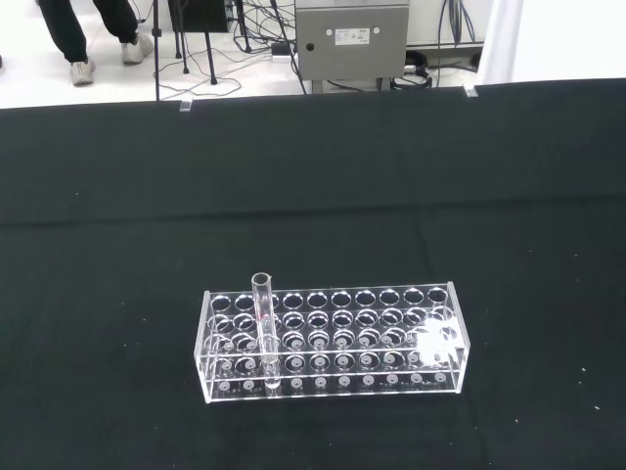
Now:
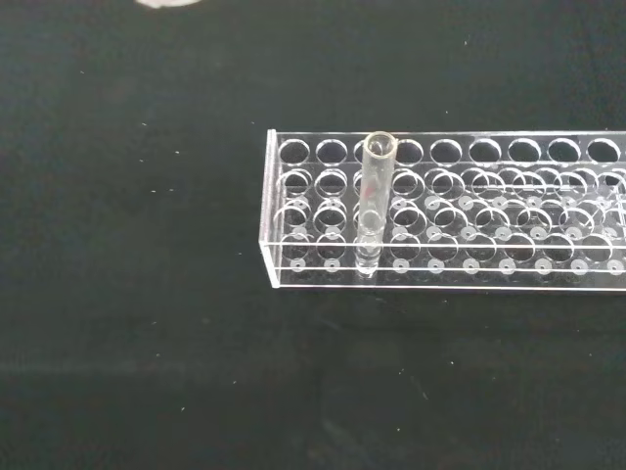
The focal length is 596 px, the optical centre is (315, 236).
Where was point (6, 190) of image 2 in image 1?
[16, 353]
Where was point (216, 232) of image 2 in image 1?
[167, 370]
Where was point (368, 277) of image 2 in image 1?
[274, 391]
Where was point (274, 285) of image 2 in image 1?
[207, 400]
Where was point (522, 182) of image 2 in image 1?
[373, 320]
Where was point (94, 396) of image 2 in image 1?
out of view
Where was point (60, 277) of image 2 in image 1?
[51, 407]
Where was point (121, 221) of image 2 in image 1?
[99, 368]
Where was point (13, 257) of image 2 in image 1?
[17, 396]
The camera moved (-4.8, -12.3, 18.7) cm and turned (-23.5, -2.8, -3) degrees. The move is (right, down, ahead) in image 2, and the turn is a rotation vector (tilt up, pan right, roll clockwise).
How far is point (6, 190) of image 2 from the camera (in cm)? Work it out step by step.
Match in image 1: (16, 353)
Lens distortion: small
Without the rotation = (16, 353) rotated by (23.5, 2.8, 3) degrees = (50, 90)
Disparity in y = 90 - 190 = -100 px
Pixels from centre = 90 - 236 = -146 px
Depth = (focal length * move down - pixels from centre * move ahead) / disparity = (596 * (-12.3) - (-146) * 18.7) / (-100) = (-7330.8 - (-2730.2)) / (-100) = -4600.6 / (-100) = 46.0 cm
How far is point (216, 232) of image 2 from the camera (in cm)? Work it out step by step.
Match in image 1: (167, 370)
Lens distortion: small
Without the rotation = (167, 370) rotated by (23.5, 2.8, 3) degrees = (198, 115)
Disparity in y = 115 - 232 = -117 px
Pixels from centre = 115 - 236 = -121 px
Depth = (focal length * move down - pixels from centre * move ahead) / disparity = (596 * (-12.3) - (-121) * 18.7) / (-117) = (-7330.8 - (-2262.7)) / (-117) = -5068.1 / (-117) = 43.3 cm
